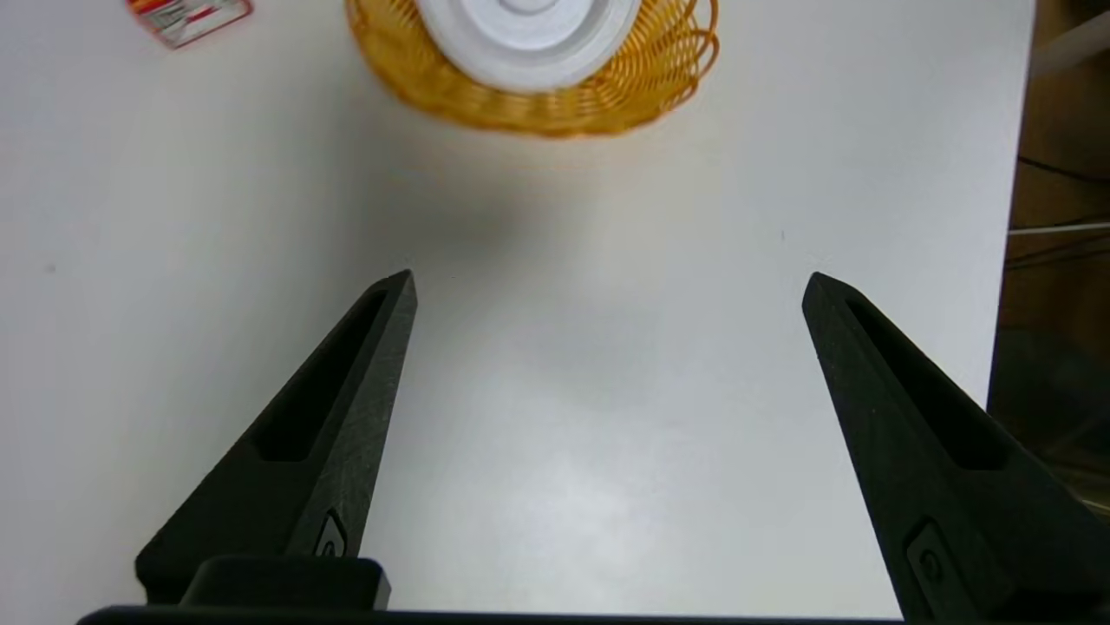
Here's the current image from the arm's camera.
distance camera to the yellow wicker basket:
30 cm
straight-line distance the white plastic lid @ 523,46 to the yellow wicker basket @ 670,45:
8 cm
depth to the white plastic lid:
28 cm
